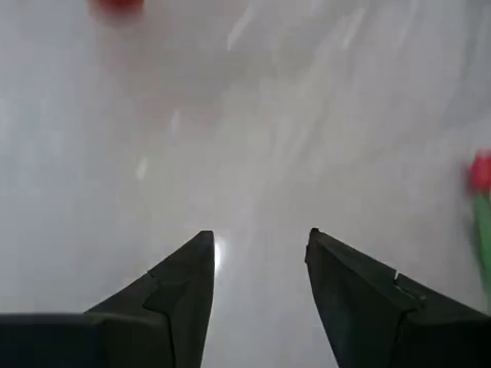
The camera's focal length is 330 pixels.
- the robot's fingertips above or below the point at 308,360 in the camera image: above
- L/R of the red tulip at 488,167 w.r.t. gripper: right
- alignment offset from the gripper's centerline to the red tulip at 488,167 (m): right by 0.299 / down by 0.058
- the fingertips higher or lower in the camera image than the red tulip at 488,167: lower
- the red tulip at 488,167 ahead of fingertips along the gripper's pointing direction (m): 0.287
